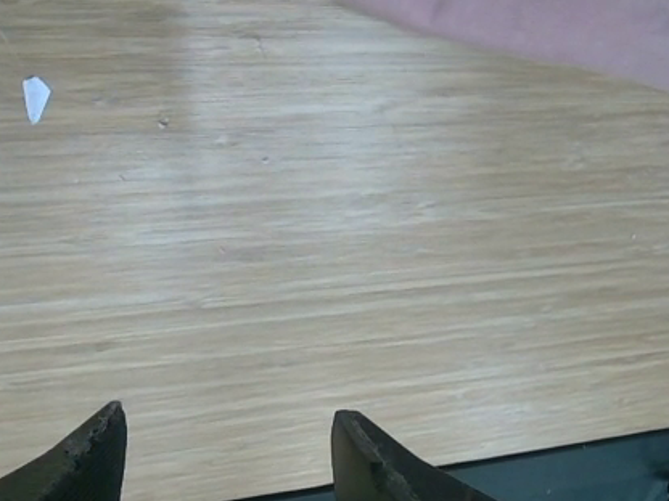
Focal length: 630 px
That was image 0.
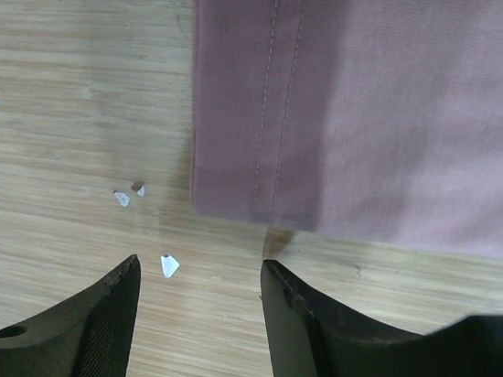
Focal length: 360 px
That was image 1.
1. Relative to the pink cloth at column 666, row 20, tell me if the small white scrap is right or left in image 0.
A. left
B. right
A
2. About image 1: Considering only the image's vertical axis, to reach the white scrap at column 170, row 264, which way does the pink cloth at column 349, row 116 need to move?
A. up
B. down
B
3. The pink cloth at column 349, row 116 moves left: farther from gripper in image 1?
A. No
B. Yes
A
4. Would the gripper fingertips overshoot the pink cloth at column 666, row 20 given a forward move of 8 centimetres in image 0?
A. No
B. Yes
A
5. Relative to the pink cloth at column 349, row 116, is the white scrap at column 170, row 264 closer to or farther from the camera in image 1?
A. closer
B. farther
B
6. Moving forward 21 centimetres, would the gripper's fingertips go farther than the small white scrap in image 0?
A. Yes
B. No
A
